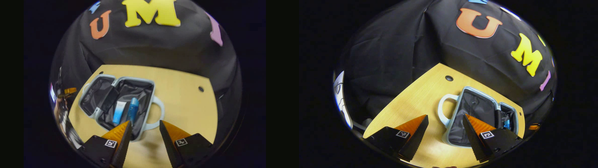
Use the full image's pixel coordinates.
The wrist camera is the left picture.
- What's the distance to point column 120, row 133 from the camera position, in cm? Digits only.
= 9.3
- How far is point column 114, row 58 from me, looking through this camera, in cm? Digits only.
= 63.7
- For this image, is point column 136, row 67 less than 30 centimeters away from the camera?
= no
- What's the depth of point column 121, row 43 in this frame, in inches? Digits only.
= 21.4
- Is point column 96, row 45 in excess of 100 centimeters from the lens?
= no
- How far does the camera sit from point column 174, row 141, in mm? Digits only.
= 74
